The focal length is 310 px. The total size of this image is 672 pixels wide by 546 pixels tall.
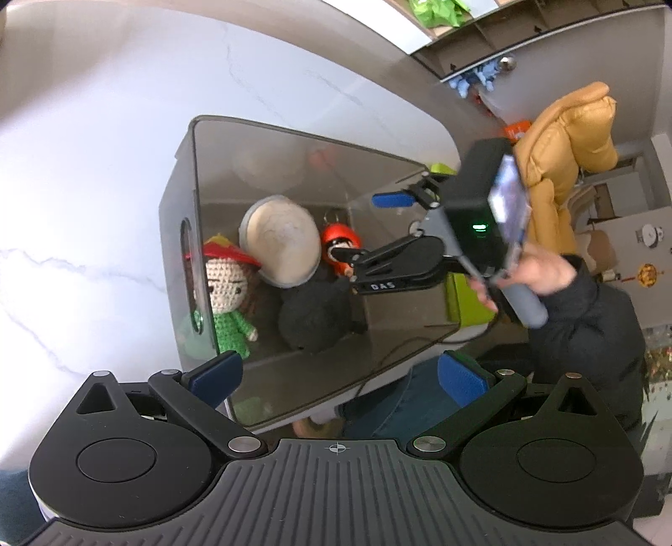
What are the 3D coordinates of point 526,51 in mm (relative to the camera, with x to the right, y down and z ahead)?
(1408, -1675, 1543)

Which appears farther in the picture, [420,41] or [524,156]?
[420,41]

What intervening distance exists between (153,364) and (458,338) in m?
0.541

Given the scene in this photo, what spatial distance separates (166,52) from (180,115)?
0.105 meters

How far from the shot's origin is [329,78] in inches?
18.13

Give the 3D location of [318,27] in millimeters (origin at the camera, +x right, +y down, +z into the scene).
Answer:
(-79, -1153, 1110)

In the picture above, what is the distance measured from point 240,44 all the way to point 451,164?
57.3cm

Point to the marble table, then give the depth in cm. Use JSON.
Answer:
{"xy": [84, 168], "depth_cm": 21.0}

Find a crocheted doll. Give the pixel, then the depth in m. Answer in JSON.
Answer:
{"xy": [227, 294], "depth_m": 0.252}

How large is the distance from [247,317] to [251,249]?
67 millimetres

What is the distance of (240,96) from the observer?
33.9 cm

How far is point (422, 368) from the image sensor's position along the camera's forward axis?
47.4 centimetres

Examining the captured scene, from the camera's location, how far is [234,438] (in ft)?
0.204

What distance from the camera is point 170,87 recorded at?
0.276 metres

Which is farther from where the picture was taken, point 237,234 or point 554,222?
point 554,222

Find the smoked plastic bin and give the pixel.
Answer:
[201,176]

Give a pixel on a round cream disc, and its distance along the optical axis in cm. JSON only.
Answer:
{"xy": [282, 242], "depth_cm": 28.8}

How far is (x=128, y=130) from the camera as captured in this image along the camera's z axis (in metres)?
0.242

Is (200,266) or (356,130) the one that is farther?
(356,130)

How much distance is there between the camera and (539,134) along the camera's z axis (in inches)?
35.53

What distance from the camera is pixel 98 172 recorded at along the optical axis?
0.220 metres
